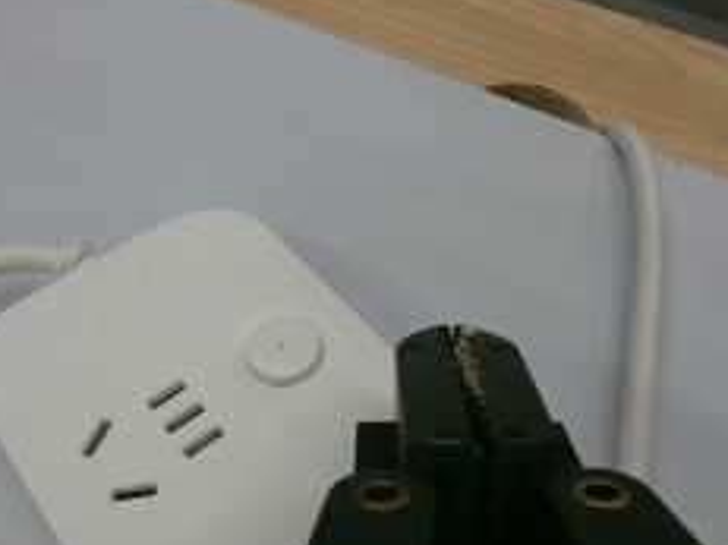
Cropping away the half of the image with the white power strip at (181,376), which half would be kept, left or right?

Right

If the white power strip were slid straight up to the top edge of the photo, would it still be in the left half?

Yes

